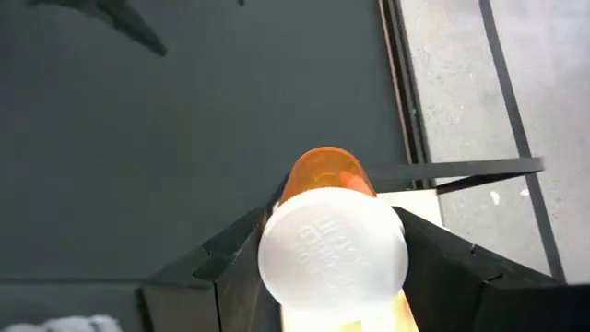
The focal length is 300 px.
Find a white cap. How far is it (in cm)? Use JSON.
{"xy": [333, 250], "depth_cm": 8.4}
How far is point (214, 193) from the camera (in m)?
0.357
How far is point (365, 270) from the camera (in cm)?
8.4
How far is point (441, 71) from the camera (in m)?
1.525
